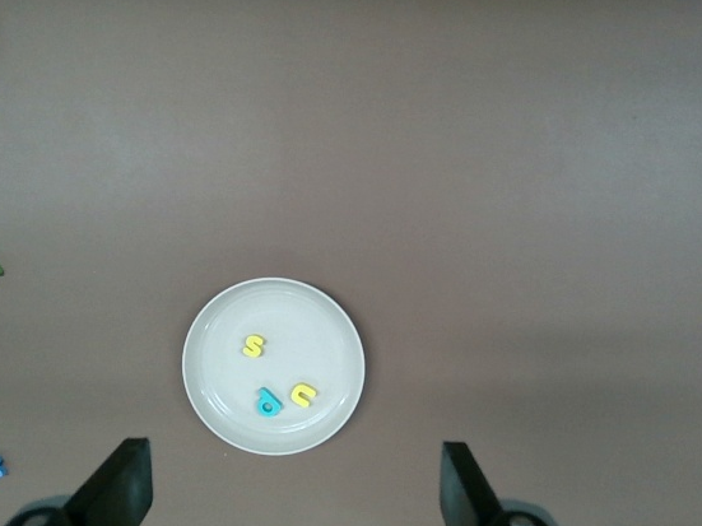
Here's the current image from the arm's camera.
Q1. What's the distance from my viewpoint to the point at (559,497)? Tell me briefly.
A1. Approximately 22.1 inches.

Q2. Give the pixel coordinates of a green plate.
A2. I can't tell, because I don't see any green plate.

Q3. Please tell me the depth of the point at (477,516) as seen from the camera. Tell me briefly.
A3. Close to 4.5 inches.

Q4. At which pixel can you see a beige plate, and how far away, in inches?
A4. (305,310), 21.2 inches

